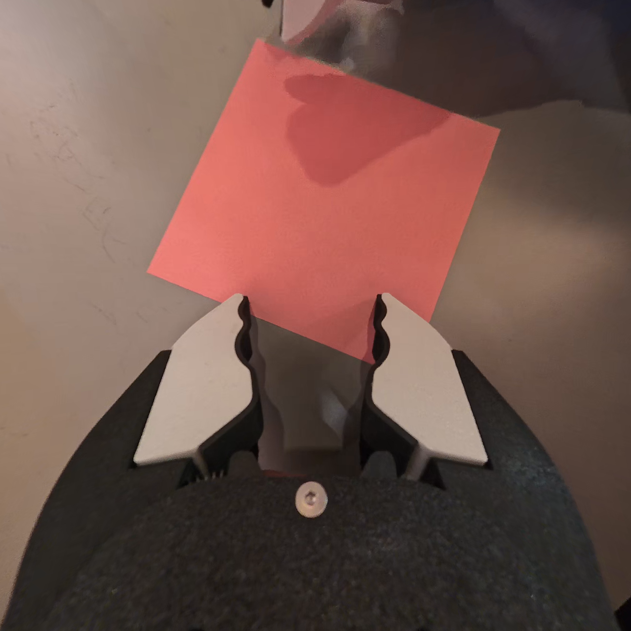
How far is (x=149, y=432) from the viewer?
0.212ft

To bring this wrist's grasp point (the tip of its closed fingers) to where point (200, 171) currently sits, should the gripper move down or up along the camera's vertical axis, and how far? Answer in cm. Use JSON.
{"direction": "up", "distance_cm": 7.3}

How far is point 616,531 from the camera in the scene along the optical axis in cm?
13.4

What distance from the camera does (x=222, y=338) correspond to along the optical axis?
95 mm

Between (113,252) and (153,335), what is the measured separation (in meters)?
0.052

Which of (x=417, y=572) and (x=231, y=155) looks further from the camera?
(x=231, y=155)

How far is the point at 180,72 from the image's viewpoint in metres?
0.157

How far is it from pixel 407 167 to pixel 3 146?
233 mm

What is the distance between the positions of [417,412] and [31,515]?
0.197m

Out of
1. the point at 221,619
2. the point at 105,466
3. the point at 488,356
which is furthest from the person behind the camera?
the point at 488,356

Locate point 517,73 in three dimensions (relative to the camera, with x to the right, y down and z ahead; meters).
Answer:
(0.120, -0.144, 0.157)

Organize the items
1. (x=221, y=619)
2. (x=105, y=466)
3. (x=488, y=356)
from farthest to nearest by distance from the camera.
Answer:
(x=488, y=356), (x=105, y=466), (x=221, y=619)

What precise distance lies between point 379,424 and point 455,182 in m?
0.148

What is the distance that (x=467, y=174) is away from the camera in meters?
0.152

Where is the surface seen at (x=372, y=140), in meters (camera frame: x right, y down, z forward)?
(0.033, -0.102, 0.154)

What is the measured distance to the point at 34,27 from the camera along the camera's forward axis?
15.9cm

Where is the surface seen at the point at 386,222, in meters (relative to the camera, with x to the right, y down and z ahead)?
(0.040, -0.052, 0.149)

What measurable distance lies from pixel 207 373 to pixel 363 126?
0.525 feet

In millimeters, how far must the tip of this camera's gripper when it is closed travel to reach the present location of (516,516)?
112

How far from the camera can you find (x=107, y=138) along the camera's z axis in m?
0.153

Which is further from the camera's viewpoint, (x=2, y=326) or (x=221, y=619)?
(x=2, y=326)

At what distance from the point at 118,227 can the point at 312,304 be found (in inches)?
4.61

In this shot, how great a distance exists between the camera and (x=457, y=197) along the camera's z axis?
0.151m

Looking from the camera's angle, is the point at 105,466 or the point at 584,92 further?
the point at 584,92

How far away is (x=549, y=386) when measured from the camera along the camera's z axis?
14.1 centimetres

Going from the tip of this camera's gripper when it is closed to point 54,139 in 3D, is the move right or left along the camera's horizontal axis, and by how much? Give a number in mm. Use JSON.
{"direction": "left", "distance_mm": 150}

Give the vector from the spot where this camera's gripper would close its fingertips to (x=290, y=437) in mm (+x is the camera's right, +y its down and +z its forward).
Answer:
(-12, 74, -5)
